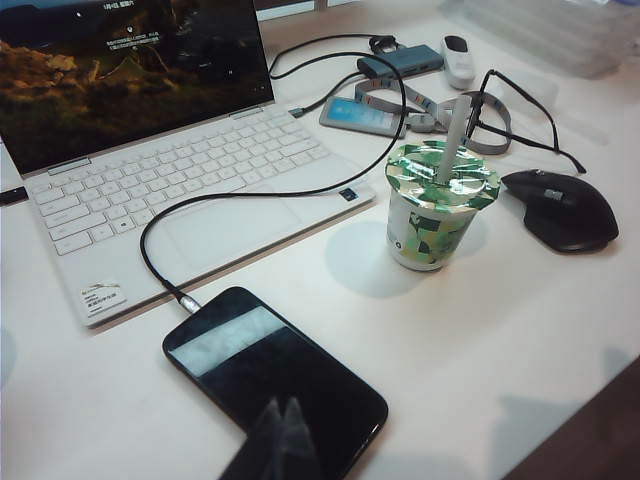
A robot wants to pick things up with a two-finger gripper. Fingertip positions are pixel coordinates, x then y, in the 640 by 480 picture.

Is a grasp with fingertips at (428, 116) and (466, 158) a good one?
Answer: Yes

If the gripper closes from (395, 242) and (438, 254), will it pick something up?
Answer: No

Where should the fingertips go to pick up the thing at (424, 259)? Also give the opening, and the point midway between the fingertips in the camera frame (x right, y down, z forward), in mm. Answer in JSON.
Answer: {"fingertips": [[430, 134], [474, 146]], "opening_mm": 34, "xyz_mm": [93, -76, 343]}

